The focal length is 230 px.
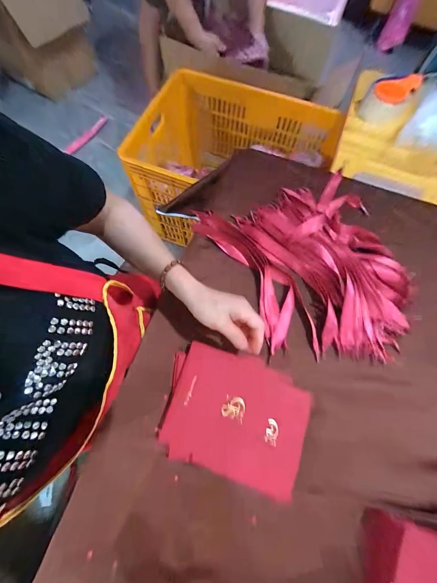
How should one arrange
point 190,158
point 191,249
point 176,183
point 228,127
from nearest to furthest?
1. point 191,249
2. point 176,183
3. point 228,127
4. point 190,158

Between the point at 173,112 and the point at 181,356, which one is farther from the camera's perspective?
the point at 173,112

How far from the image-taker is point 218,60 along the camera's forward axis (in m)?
0.94

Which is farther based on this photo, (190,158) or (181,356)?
(190,158)

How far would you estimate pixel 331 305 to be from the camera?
1.284ft

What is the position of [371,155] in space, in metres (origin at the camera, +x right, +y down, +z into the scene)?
(0.429, -0.381, 0.638)

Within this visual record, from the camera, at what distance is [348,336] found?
38.2cm

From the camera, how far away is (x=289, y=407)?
33.8cm

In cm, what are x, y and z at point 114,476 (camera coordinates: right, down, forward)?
(-13.9, 24.6, 30.3)

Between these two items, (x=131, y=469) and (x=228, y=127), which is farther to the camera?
(x=228, y=127)

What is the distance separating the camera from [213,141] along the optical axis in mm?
1109

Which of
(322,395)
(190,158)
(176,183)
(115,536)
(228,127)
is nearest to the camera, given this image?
(115,536)

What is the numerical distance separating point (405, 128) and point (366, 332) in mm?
598

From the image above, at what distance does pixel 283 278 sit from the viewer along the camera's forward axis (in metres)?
0.42

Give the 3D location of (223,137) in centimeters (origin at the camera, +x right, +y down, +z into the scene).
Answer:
(2.2, -71.6, 105.9)

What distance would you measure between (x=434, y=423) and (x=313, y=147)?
100.1 centimetres

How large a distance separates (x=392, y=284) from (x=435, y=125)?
0.51 metres

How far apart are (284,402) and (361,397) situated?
0.429 ft

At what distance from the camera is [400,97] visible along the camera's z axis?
2.126 ft

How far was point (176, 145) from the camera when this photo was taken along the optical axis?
1.27m

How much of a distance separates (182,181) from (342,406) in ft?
2.15

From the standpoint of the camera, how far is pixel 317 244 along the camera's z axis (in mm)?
395

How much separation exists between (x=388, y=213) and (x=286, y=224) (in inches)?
9.69
